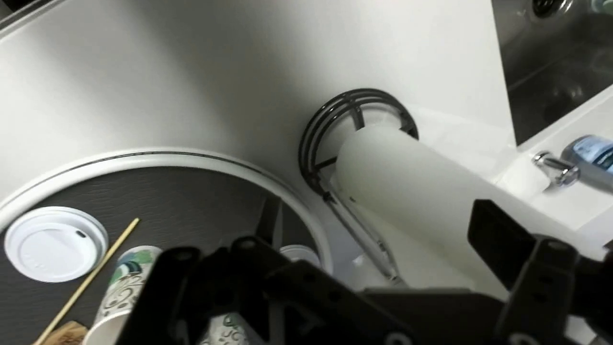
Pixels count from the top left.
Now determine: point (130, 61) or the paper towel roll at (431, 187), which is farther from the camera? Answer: Point (130, 61), it's more distant.
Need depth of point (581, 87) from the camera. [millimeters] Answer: I'd estimate 864 mm.
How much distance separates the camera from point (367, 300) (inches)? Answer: Looks like 3.2 in.
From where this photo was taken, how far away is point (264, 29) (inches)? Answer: Roughly 14.7 in.
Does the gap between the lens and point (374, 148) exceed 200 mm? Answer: Yes.
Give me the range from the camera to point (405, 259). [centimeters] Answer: Its depth is about 30.3 cm.
